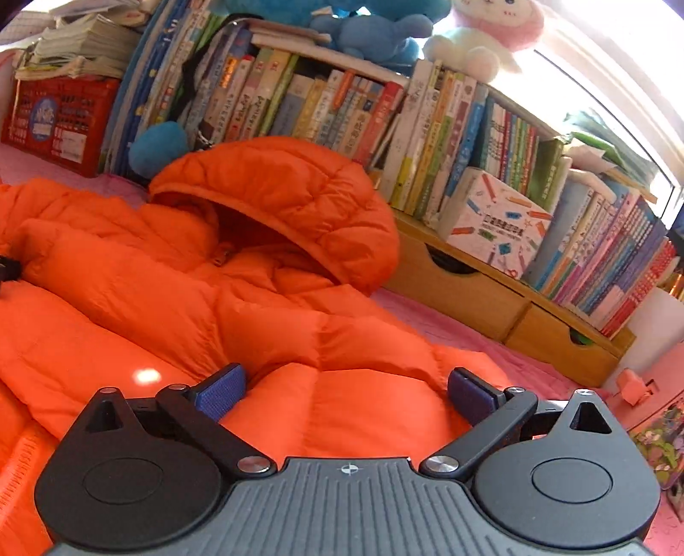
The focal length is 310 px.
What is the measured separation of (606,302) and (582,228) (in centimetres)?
15.3

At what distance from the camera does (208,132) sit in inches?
13.16

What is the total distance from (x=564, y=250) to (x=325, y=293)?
338 mm

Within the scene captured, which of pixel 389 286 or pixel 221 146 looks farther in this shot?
pixel 389 286

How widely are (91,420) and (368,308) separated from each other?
18.0 cm

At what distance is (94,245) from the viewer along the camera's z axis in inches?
6.16

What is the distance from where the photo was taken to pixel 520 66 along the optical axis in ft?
1.023

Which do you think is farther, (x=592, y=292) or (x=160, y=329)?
(x=592, y=292)

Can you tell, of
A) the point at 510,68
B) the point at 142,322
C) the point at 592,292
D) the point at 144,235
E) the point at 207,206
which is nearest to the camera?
the point at 142,322

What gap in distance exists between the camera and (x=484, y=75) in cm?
31.2

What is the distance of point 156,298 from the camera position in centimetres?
15.5

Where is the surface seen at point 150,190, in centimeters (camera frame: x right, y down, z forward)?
(-18.0, -9.4, 23.9)

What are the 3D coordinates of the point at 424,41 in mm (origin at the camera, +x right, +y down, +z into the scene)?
(99, -332, 317)

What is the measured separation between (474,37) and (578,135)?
0.670 feet

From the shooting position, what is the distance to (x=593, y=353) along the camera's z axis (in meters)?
0.372

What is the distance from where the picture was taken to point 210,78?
0.299 meters

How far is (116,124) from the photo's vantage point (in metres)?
0.291

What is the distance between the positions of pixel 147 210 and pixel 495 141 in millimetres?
404

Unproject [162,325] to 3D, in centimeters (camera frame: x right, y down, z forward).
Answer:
(-9.5, 1.6, 14.2)

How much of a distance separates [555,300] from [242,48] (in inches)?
20.74

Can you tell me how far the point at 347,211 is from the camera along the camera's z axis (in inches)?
9.60

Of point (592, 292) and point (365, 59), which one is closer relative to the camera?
point (365, 59)

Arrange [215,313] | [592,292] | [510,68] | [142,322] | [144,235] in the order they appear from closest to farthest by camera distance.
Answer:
1. [142,322]
2. [215,313]
3. [144,235]
4. [510,68]
5. [592,292]
